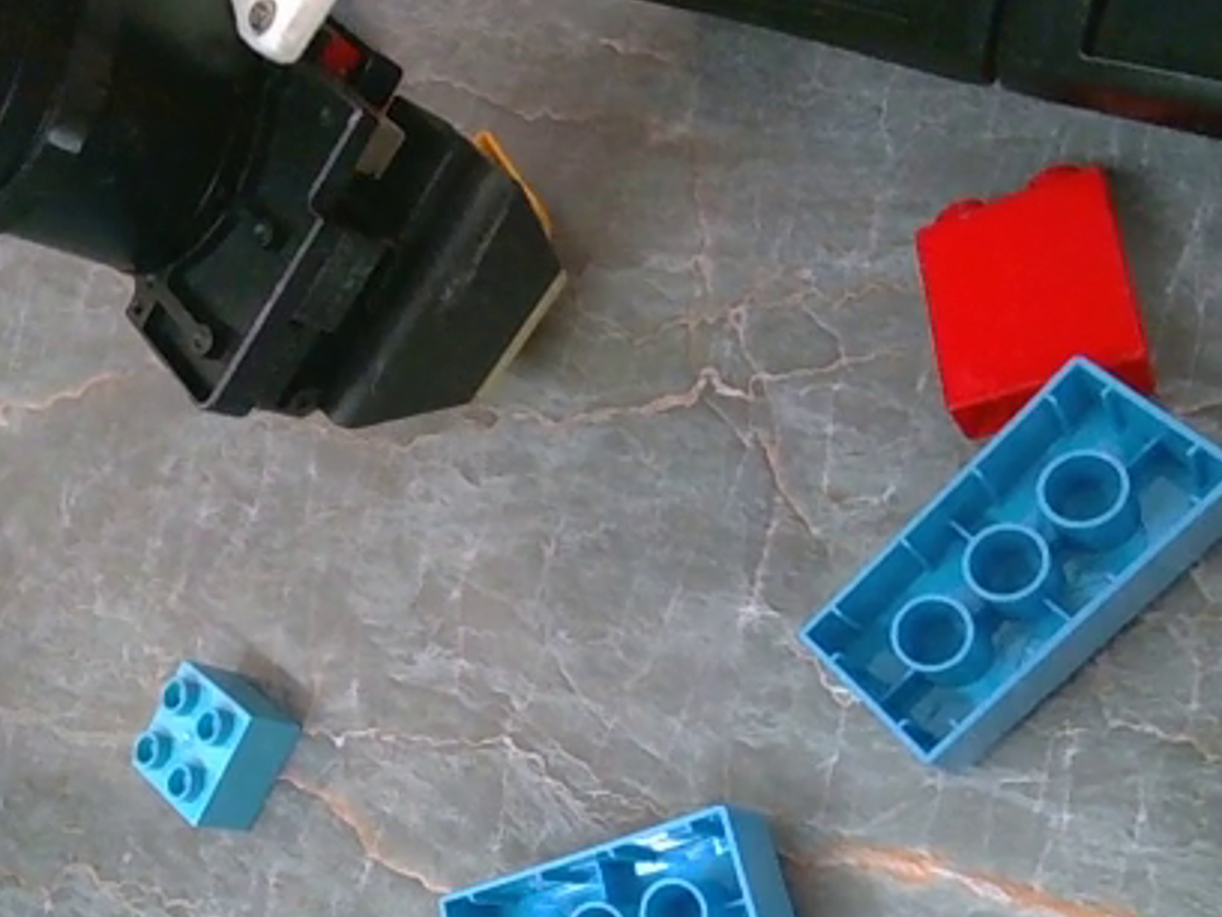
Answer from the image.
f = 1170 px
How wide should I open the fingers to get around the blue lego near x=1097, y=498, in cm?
~3.4 cm
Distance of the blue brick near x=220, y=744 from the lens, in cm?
~29.1 cm
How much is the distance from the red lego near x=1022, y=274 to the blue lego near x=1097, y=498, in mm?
~43 mm
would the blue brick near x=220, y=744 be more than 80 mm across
no
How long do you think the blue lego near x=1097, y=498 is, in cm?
~6.4 cm
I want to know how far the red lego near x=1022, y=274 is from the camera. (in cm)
~20.4 cm
